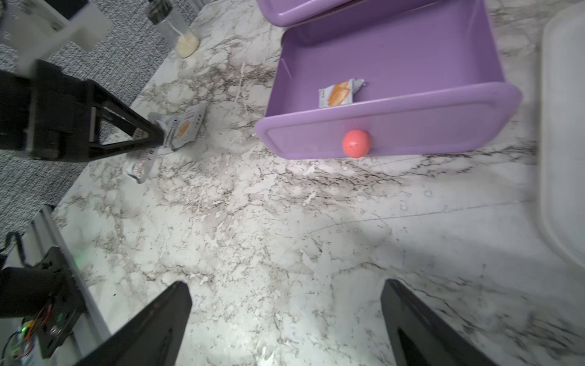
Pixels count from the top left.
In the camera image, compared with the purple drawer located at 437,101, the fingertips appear lower.
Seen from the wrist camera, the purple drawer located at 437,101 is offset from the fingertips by 3.9 inches to the right.
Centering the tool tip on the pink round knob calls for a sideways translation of 2.4 inches to the right.
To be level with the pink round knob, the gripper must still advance 4.2 inches.
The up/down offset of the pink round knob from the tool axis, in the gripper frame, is 1.4 inches up.
